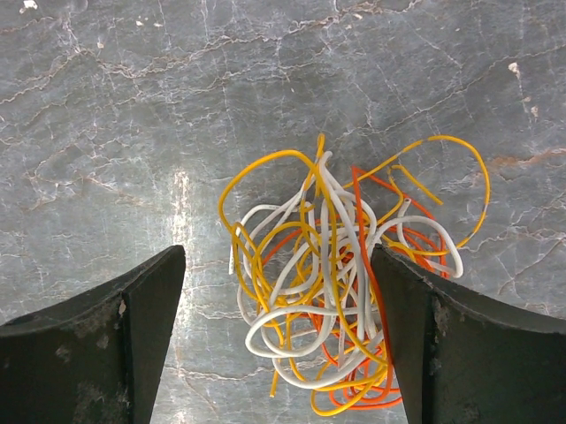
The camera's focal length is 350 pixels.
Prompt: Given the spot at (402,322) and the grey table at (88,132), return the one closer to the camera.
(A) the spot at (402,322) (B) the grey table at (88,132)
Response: A

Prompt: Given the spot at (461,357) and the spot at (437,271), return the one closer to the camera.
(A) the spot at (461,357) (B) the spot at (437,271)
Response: A

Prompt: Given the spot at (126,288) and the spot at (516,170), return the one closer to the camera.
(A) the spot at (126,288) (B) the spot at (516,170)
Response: A

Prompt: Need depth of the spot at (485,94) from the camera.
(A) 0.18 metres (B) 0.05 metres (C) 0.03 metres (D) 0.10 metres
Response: A

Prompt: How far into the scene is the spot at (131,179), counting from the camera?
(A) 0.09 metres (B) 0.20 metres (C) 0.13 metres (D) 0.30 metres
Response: B

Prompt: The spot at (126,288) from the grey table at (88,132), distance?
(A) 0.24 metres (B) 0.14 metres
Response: B

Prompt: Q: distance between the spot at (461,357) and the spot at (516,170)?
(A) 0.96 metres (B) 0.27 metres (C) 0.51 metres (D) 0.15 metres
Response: D

